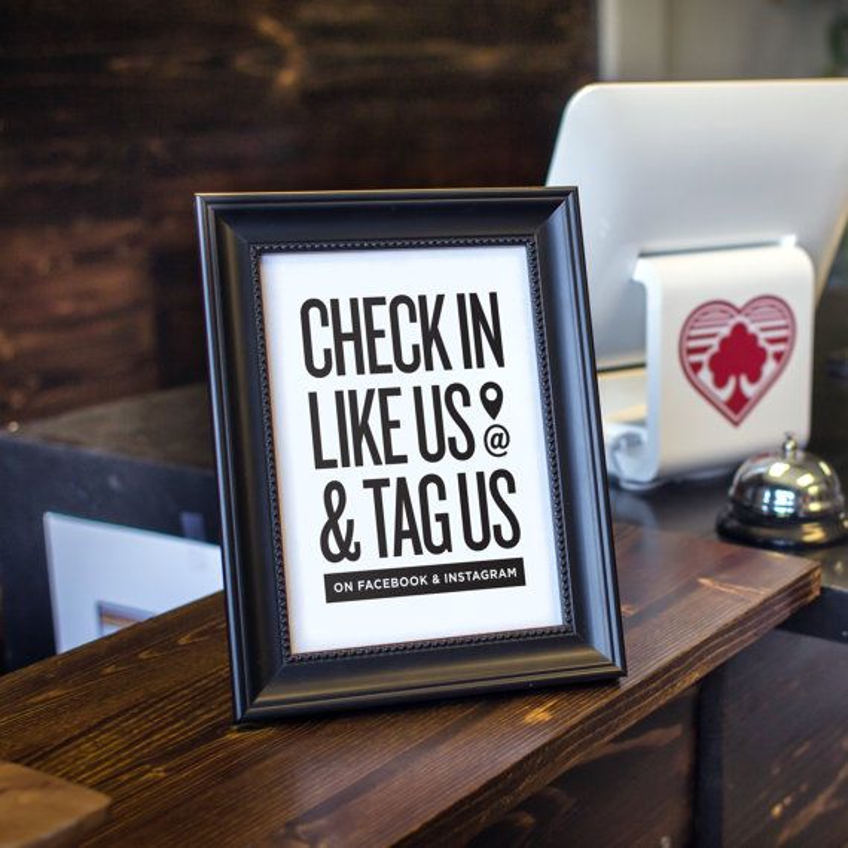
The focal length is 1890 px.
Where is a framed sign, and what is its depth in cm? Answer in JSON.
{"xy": [408, 448], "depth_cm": 84.6}
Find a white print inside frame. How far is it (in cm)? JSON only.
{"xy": [409, 445], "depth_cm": 84.6}
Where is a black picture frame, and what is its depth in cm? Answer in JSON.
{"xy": [259, 482], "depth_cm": 82.6}
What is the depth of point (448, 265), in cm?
86.0
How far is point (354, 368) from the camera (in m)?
0.844
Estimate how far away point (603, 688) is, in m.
0.844
